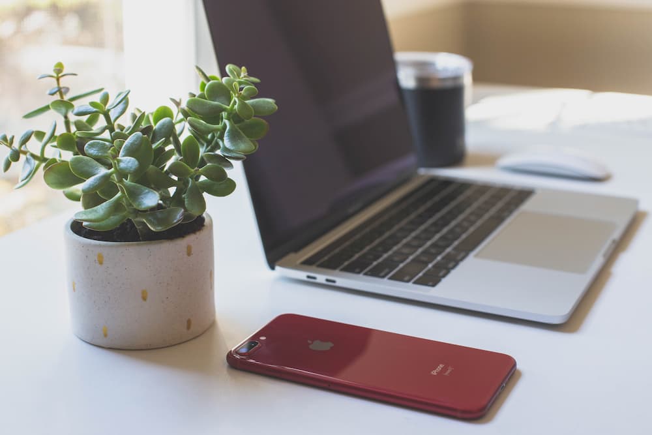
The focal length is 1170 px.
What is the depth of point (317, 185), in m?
0.95
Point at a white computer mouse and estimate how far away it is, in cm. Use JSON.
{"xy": [555, 164], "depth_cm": 111.9}
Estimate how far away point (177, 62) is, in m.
1.17
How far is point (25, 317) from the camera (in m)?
0.82
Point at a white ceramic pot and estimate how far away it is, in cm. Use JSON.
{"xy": [140, 289], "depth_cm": 76.2}
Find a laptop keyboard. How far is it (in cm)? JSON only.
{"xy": [422, 231], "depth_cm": 94.6}
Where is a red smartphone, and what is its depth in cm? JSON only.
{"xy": [377, 365], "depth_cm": 75.6}
